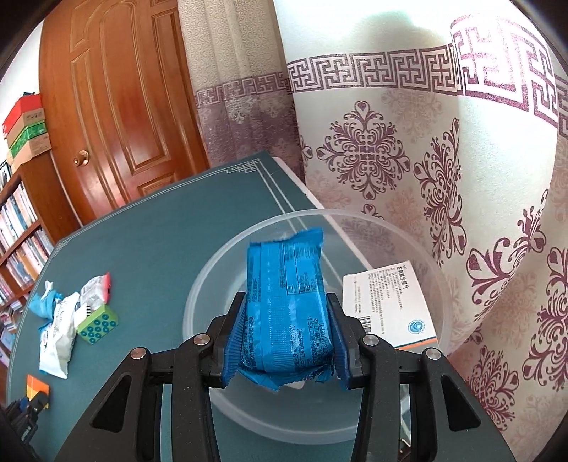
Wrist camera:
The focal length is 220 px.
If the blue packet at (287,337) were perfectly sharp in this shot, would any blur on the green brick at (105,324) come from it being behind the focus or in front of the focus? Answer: behind the focus
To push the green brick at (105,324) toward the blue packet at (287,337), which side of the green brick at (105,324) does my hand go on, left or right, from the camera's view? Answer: left
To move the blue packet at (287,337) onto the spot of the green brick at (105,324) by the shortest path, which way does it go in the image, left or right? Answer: left
